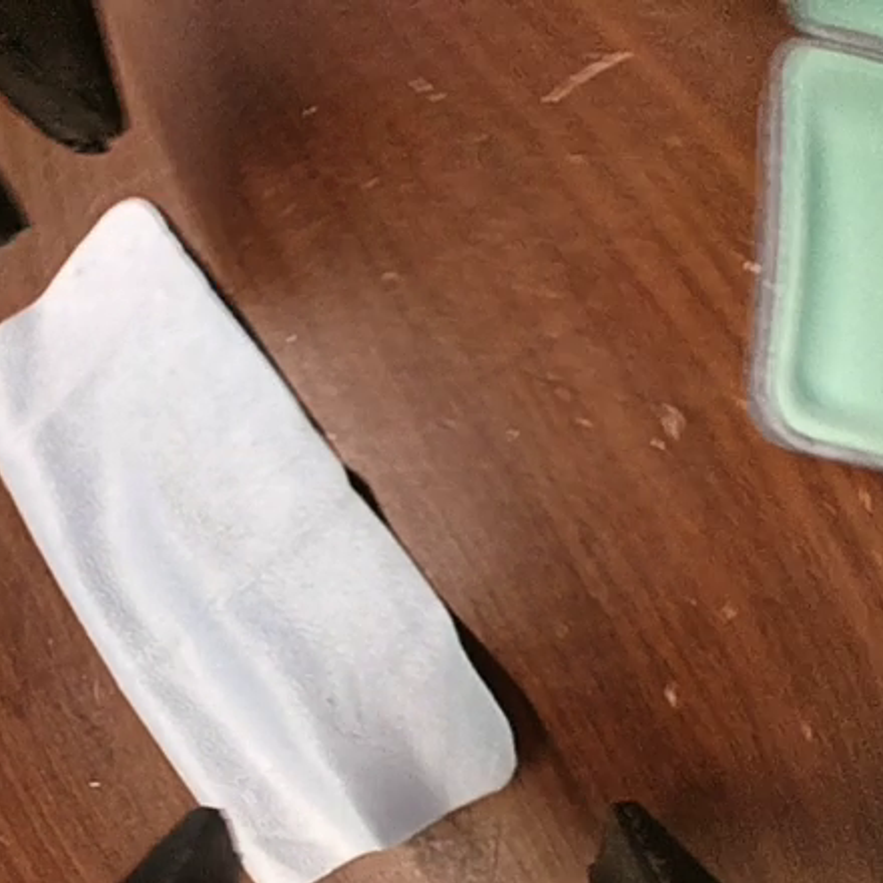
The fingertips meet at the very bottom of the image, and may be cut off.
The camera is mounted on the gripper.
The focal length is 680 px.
Question: If the hand keeps moving straight where it points, how far until the fingertips are level with the cloth at (257,613)? (in centimeters)
Answer: Roughly 4.1 centimetres ahead of the tips.

Question: From the camera's perspective on the wrist, up or down to point at the cloth at (257,613)?
Answer: Looks like up.

Question: My fingers vs the cloth at (257,613): how far apart, left to right? (in centimeters)
Answer: For the cloth at (257,613): 2.9 centimetres left.

